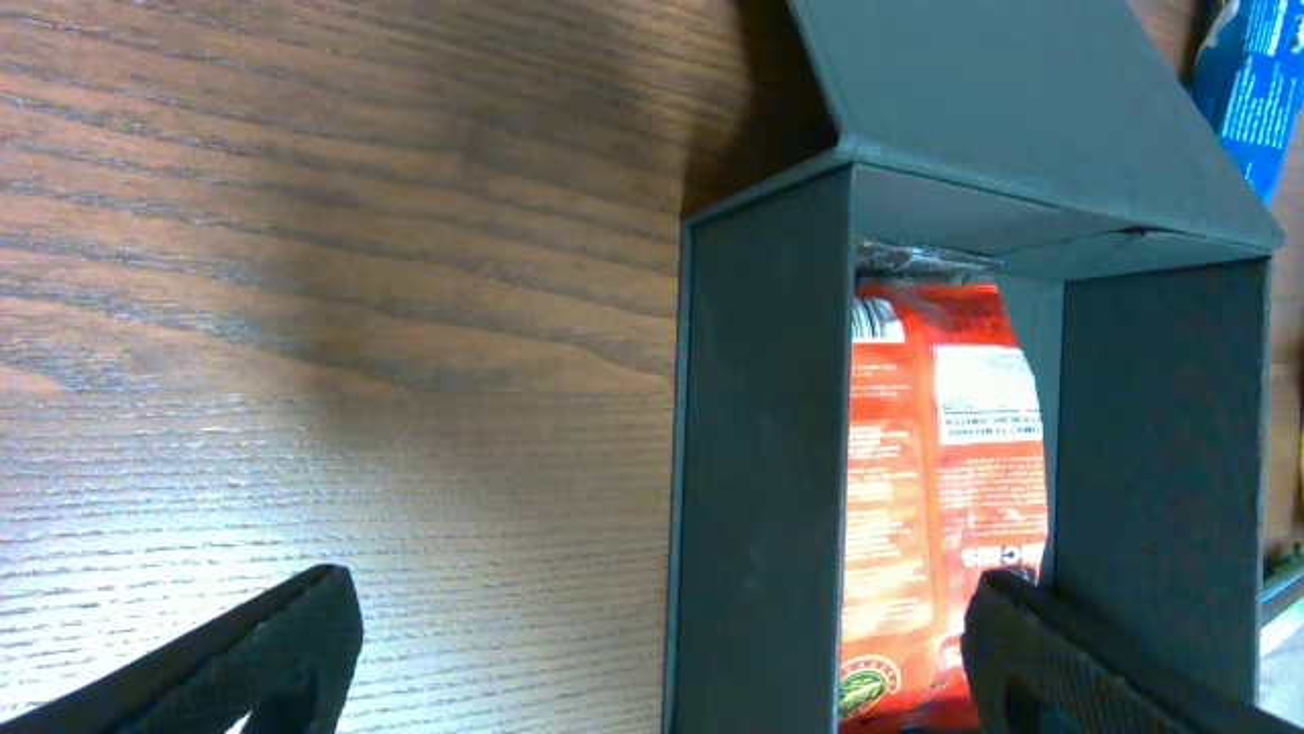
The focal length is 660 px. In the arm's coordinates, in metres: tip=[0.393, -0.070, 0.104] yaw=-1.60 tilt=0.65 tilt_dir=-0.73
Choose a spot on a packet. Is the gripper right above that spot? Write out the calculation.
Packet: pixel (944, 427)
Where the gripper would land: (487, 486)
Error right in the picture ≈ 0.131 m
Error up in the picture ≈ 0.019 m
Picture right, in the arm's axes = (cos(yaw), sin(yaw)) = (cos(-1.60), sin(-1.60)) = (-0.029, -1.000)
Picture up, in the arm's axes = (-sin(yaw), cos(yaw)) = (1.000, -0.029)
Move = error right * picture right + error up * picture up = 0.131 * (-0.029, -1.000) + 0.019 * (1.000, -0.029) = (0.015, -0.132) m
Goal = tip + move = (0.393, -0.070) + (0.015, -0.132) = (0.408, -0.202) m
Length of the move = sqrt(0.015^2 + (-0.132)^2) = 0.133 m
Lined up (within 0.02 m)? 0.133 >= 0.02, so no
